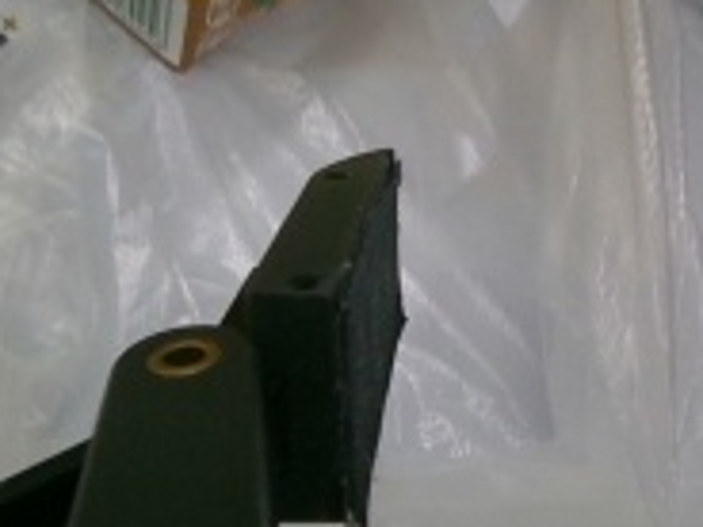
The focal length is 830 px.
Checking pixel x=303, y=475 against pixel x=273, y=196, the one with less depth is pixel x=303, y=475.
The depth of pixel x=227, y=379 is 0.073 m.
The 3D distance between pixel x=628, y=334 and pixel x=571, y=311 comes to 0.015 m.
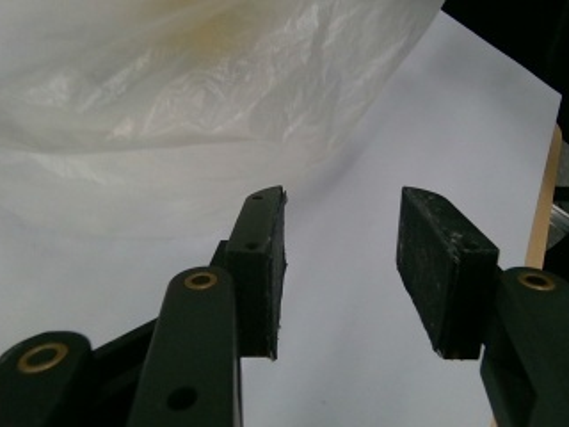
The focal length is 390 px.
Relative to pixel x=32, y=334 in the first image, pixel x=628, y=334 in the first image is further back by 0.028 m.
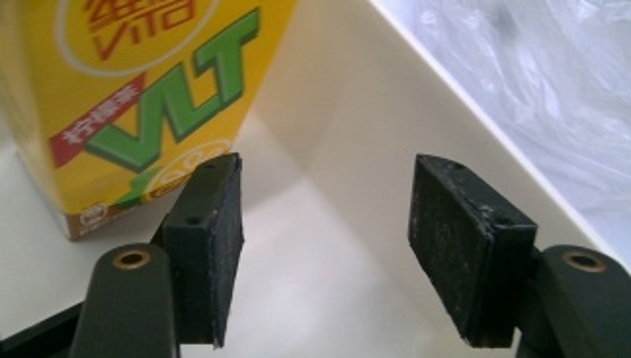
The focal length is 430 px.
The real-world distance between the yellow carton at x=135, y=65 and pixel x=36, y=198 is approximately 0.090 m.
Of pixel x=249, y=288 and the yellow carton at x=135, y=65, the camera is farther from pixel x=249, y=288.
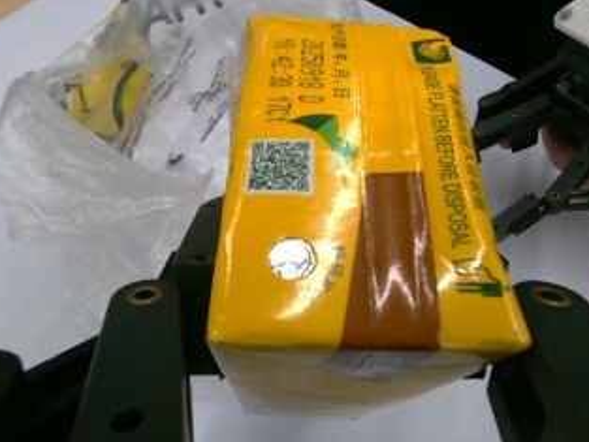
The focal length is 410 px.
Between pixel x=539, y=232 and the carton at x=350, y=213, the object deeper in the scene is pixel x=539, y=232.
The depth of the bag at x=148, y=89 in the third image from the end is 0.259 m.
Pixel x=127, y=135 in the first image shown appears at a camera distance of 0.171 m.
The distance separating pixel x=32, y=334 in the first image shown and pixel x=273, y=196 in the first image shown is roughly 0.050 m.
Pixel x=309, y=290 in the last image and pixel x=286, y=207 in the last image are 0.015 m apart.
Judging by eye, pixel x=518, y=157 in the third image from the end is 0.348 m from the camera.
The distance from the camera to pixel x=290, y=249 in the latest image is 0.067 m.
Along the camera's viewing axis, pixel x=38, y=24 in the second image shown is 0.257 m out.
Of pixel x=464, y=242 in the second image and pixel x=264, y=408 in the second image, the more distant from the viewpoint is pixel x=264, y=408 in the second image.
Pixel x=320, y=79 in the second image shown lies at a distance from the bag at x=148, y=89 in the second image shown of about 0.134 m.
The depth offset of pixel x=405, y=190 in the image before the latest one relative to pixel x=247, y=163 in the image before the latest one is -0.030 m.
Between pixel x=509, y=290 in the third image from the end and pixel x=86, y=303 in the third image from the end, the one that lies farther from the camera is pixel x=86, y=303 in the third image from the end.
